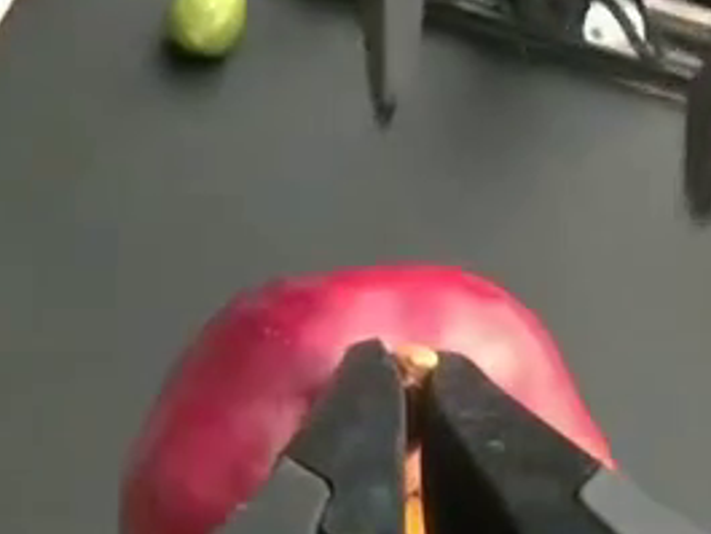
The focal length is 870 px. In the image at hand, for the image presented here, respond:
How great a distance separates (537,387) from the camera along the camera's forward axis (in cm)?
12.2

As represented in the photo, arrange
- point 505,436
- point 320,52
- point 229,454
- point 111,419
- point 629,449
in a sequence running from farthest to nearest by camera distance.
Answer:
point 320,52
point 629,449
point 111,419
point 229,454
point 505,436

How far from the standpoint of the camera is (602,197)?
55.8 cm

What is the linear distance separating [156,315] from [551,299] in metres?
0.220

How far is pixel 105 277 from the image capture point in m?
0.423

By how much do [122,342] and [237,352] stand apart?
0.307m

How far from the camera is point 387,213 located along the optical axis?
19.58 inches

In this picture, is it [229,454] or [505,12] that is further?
[505,12]

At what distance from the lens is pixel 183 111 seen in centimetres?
49.8

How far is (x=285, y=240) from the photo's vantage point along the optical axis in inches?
18.37

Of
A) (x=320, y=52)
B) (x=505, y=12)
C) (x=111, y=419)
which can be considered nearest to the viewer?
(x=111, y=419)

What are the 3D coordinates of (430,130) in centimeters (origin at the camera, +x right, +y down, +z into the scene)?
(4.7, -8.6, 54.8)

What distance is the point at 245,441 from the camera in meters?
0.106

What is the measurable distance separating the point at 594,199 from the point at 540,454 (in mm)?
499

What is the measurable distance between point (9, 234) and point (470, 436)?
1.266ft

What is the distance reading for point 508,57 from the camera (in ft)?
2.019

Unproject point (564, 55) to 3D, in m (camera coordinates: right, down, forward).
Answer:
(0.151, -0.153, 0.628)

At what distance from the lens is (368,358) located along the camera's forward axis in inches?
4.04

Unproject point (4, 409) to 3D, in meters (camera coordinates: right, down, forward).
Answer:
(-0.151, 0.061, 0.372)

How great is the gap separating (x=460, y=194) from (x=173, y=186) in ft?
0.557

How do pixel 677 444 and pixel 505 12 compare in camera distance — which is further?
pixel 505 12

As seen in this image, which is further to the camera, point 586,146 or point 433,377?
point 586,146

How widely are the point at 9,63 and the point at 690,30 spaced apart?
0.493 m
